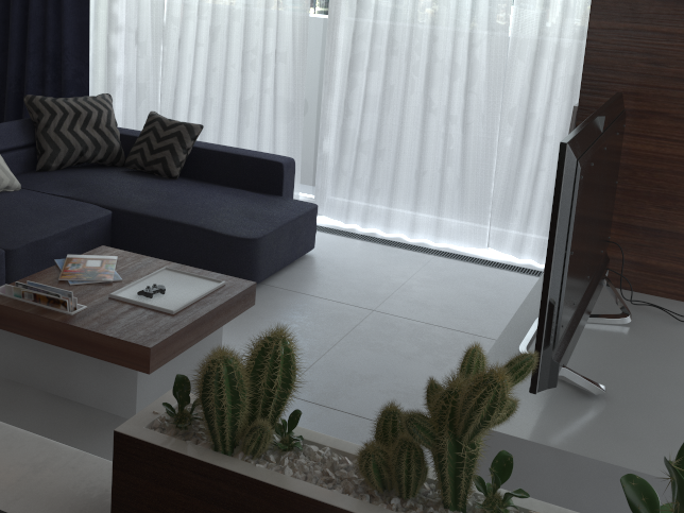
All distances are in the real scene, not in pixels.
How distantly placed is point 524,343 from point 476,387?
195 cm

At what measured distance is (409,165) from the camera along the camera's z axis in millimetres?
5884

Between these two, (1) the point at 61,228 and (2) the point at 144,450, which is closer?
(2) the point at 144,450

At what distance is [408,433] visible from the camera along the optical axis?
1.37 m

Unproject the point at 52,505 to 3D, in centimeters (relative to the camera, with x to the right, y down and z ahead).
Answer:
(-51, 43, 168)

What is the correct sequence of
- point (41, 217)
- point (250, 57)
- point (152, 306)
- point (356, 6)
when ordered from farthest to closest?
point (250, 57) → point (356, 6) → point (41, 217) → point (152, 306)

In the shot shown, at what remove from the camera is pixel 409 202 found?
234 inches

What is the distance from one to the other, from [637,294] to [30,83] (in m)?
4.76

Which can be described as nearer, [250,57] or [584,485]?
[584,485]

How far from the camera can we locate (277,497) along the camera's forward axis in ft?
4.72

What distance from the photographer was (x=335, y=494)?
1430 mm

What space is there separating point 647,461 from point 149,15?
4873 millimetres

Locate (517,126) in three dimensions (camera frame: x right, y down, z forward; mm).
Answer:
(1032, -762, 5553)

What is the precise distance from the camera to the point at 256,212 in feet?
16.8

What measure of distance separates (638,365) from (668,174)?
0.88 m

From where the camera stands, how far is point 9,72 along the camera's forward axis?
6.79 m

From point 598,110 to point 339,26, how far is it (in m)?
3.00

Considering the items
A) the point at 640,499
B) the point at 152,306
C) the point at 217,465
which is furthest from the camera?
the point at 152,306

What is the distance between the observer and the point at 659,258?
3.77 metres

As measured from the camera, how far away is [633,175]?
3718mm

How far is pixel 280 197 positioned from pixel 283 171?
0.15 m

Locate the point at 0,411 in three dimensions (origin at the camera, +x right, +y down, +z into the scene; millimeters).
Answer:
(-1255, 568, 3484)

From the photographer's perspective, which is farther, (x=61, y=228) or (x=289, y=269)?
(x=289, y=269)
